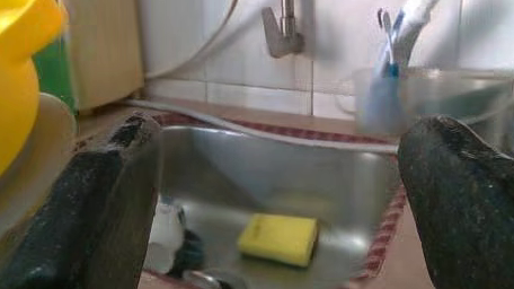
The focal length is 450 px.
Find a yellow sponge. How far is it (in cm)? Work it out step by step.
Pixel: (280, 238)
Opposite edges: (246, 228), (314, 244)
Apparent size = sqrt((314 - 246)^2 + (244 - 228)^2) = 70 px
True size: about 9.4 cm
Distance from the camera = focal length * true size / apparent size = 450 * 9.4 / 70 = 60.4 cm
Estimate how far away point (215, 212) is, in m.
0.681
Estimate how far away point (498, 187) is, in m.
0.067
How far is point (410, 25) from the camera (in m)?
0.504
